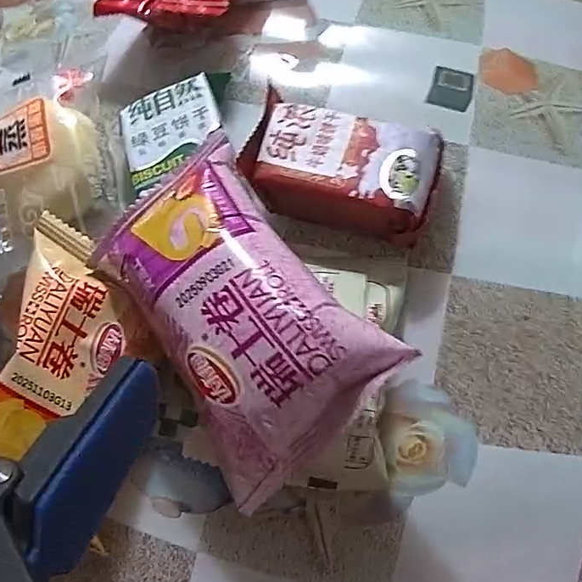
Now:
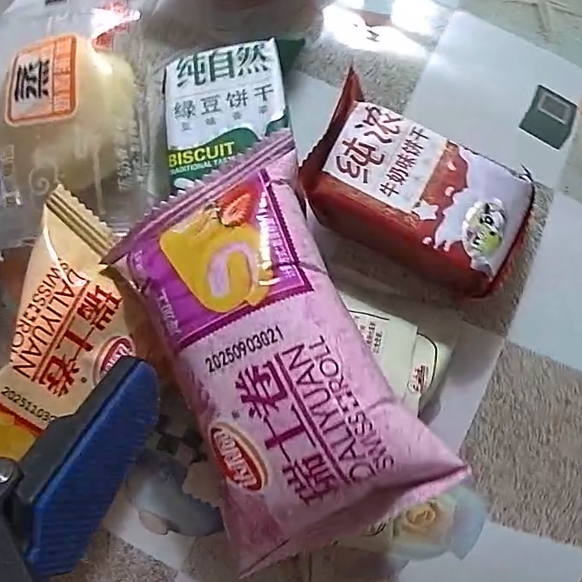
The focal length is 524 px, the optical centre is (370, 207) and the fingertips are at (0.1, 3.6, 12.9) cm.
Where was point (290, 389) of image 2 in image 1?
[245, 303]
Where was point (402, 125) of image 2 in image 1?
[317, 113]
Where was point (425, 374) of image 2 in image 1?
[380, 310]
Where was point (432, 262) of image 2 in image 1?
[361, 212]
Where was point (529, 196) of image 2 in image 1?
[437, 144]
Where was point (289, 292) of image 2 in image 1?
[235, 233]
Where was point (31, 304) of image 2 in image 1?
[31, 302]
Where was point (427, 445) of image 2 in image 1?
[374, 335]
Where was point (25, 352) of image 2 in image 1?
[29, 340]
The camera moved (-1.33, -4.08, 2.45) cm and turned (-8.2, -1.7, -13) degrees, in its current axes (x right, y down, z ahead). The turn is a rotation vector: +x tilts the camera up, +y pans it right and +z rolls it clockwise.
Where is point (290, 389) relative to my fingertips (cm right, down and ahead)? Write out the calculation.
Match in image 1: (245, 303)
Lens distortion: small
With the camera's turn undone = (245, 303) rotated by (8.2, 1.7, 13) degrees = (253, 199)
Disparity in y = 199 - 389 = -190 px
Pixels from centre = 199 - 207 = -8 px
Depth = (focal length * move down - pixels from centre * move ahead) / disparity = (524 * (-4.08) - (-8) * 2.45) / (-190) = (-2137.92 - (-19.6)) / (-190) = -2118.32 / (-190) = 11.1 cm
Right of the camera ~ -1.8 cm
Down from the camera ~ 4.1 cm
From the fingertips = (right, down, depth) - fingertips = (-1.8, 4.1, 11.1) - (0.1, 3.6, 12.9) = (-1.9, 0.5, -1.8) cm
Between the fingers? yes
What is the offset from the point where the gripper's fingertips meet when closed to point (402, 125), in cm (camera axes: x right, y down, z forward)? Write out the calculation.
Match in image 1: (317, 113)
Lens distortion: small
With the camera's turn undone = (317, 113) rotated by (8.2, 1.7, 13) degrees = (363, 26)
Disparity in y = 26 - 125 = -99 px
Pixels from centre = 26 - 207 = -181 px
Depth = (focal length * move down - pixels from centre * move ahead) / disparity = (524 * (-4.08) - (-181) * 2.45) / (-99) = (-2137.92 - (-443.45)) / (-99) = -1694.47 / (-99) = 17.1 cm
Right of the camera = (x - centre x) * depth / focal length = (402 - 370) * 17.1 / 524 = 1.0 cm
Down from the camera = (y - centre y) * depth / focal length = (125 - 207) * 17.1 / 524 = -2.7 cm
From the fingertips = (right, down, depth) - fingertips = (1.0, -2.7, 17.1) - (0.1, 3.6, 12.9) = (0.9, -6.3, 4.2) cm
Between the fingers? no
